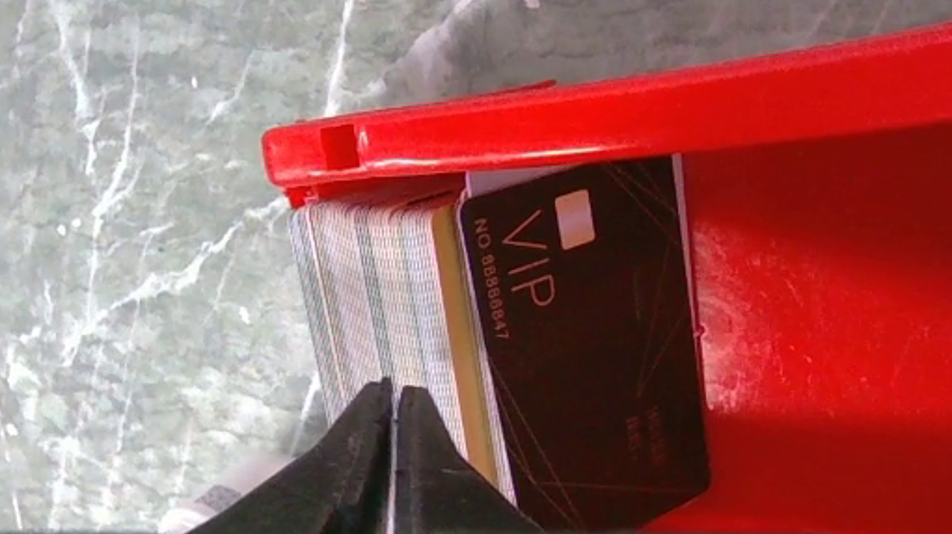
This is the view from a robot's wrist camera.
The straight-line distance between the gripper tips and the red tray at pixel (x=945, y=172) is 11.3 cm.
